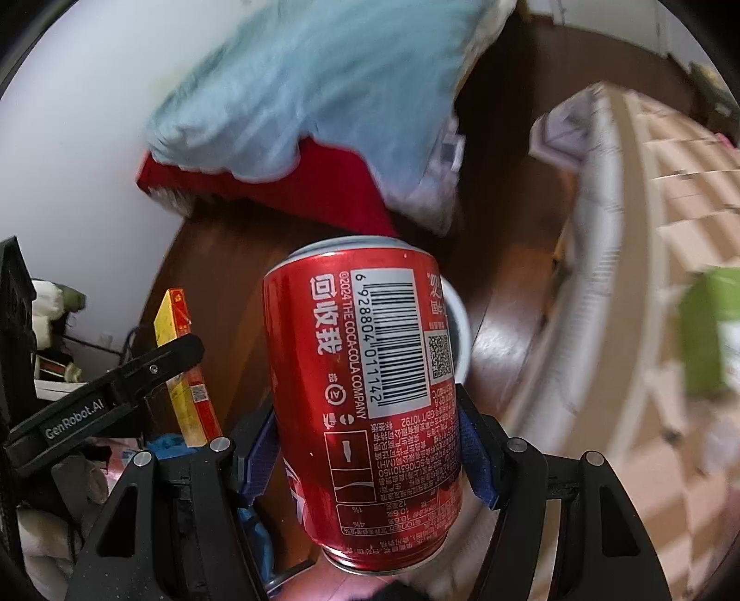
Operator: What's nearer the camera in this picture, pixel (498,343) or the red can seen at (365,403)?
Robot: The red can seen at (365,403)
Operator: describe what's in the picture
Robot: A gripper holds a red Coca-Cola can in a room with a dark wooden floor, light blue bedding and a table with a checked cover.
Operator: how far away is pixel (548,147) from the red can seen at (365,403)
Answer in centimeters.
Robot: 55.4 centimetres
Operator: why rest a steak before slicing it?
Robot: Resting lets the juices settle so less runs out when you cut it.
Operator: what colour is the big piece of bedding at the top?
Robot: Light blue
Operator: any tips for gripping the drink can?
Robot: Grip it gently around the middle, since the thin metal wall dents easily.
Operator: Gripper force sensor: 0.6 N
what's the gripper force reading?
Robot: 0.6 N
